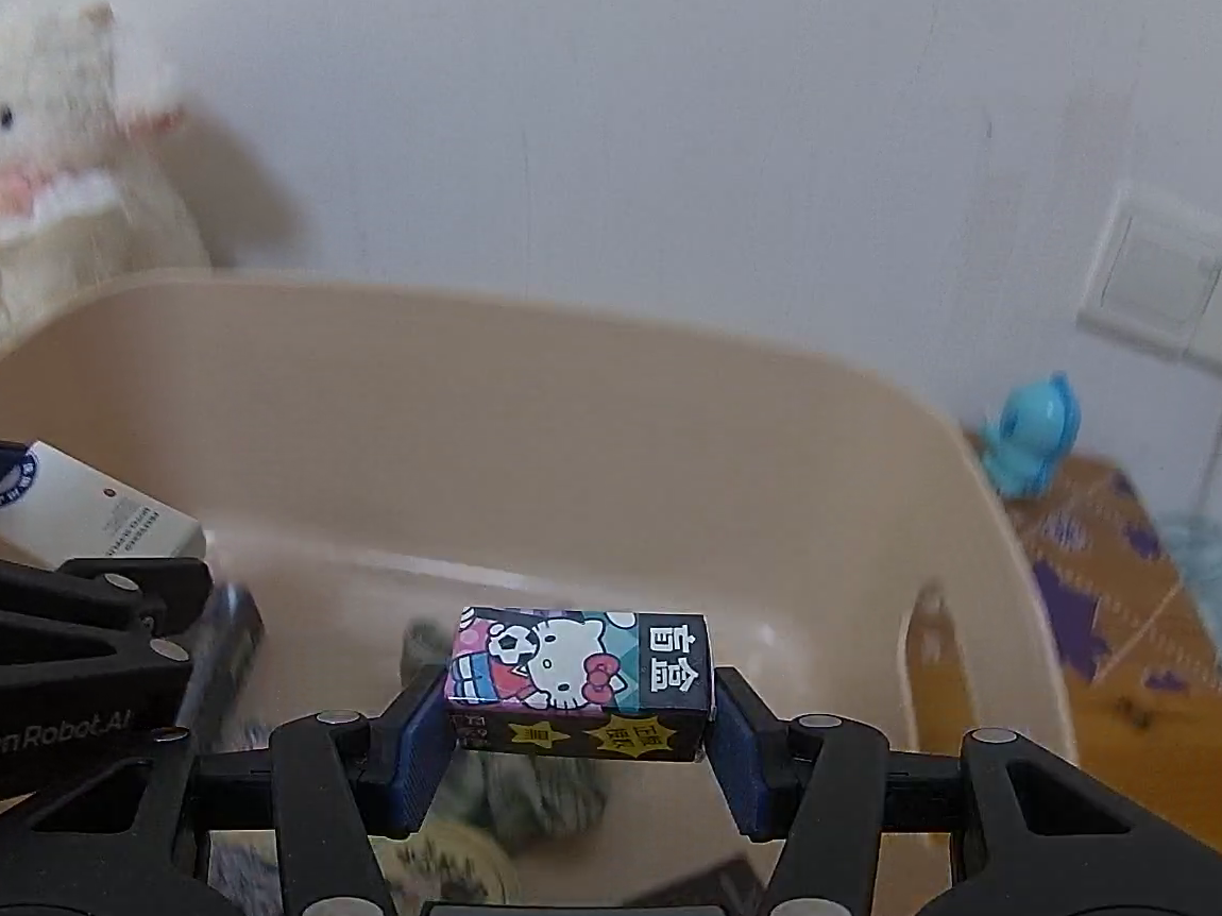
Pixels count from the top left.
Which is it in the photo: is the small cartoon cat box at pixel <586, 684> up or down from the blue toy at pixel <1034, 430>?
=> Down.
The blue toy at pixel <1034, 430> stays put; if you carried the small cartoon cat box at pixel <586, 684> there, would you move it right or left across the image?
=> Right.
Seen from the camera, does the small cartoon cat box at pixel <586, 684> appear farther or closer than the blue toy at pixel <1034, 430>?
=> Closer.
